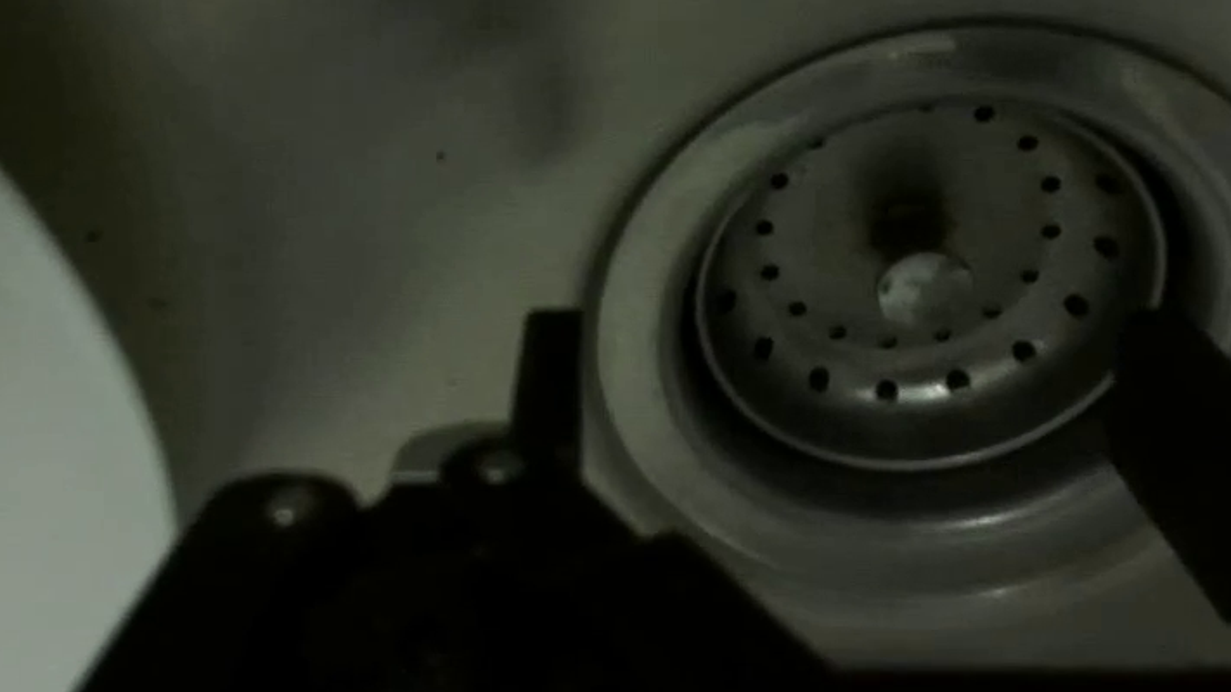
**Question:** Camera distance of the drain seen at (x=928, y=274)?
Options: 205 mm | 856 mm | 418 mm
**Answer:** 205 mm

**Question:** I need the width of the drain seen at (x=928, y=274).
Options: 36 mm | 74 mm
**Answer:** 74 mm

